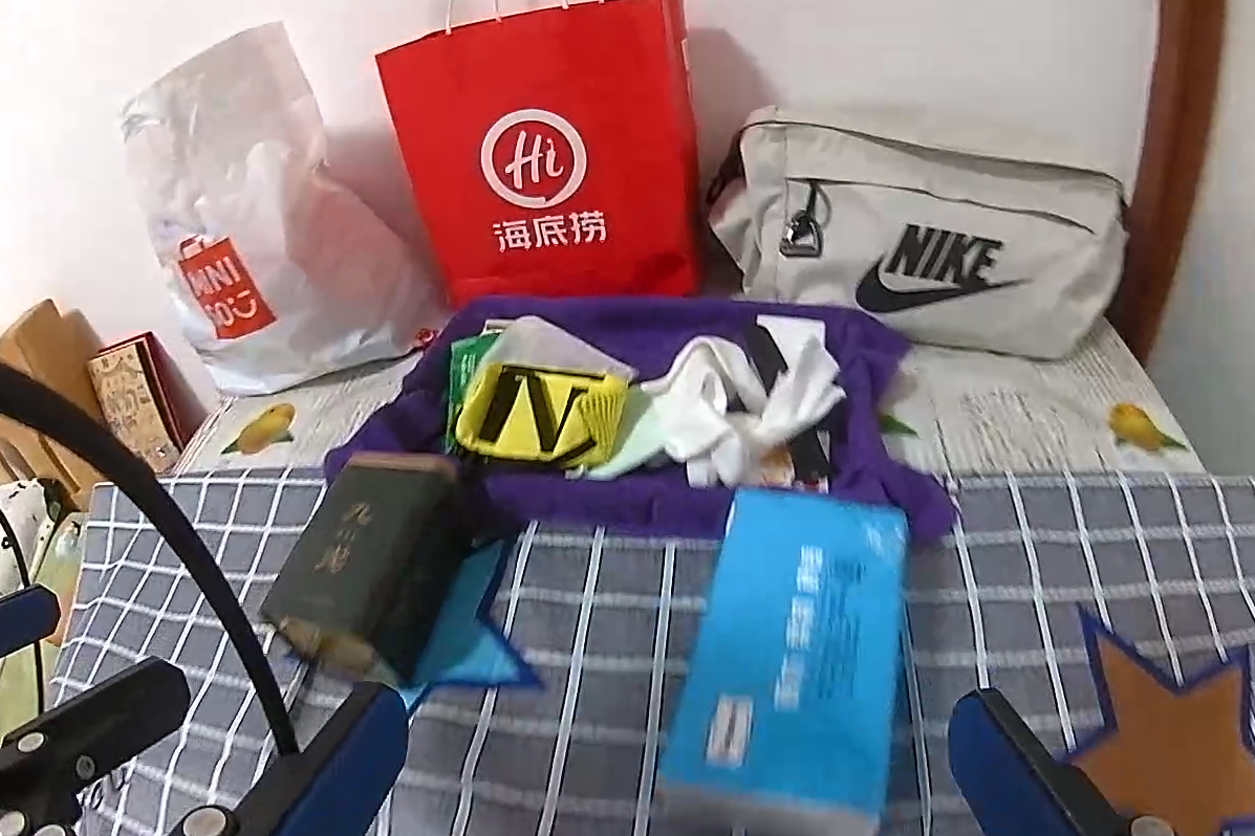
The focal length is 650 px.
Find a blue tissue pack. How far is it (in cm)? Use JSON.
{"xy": [787, 659], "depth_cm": 25.0}
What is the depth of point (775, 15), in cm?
44.2
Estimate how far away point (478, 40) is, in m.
0.36
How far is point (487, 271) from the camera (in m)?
0.52
